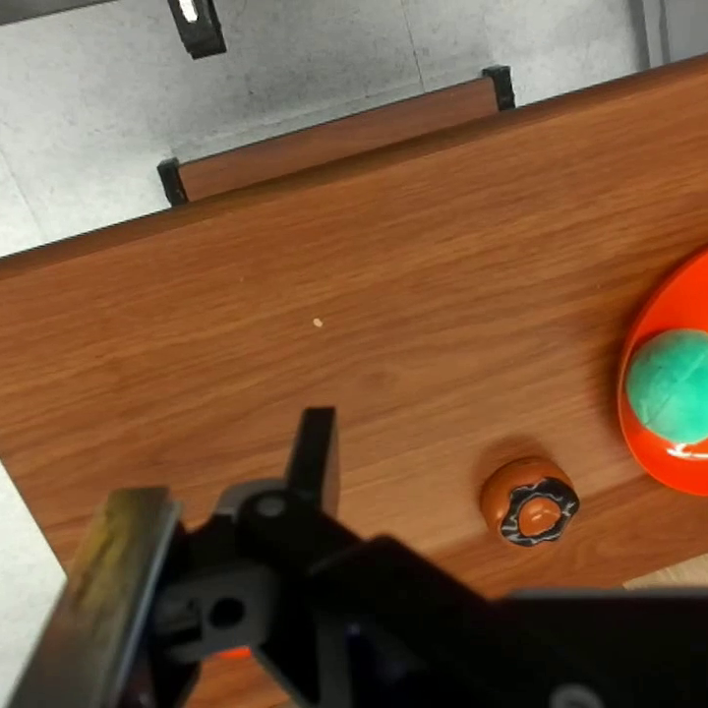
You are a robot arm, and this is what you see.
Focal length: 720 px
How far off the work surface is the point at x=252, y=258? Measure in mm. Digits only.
0

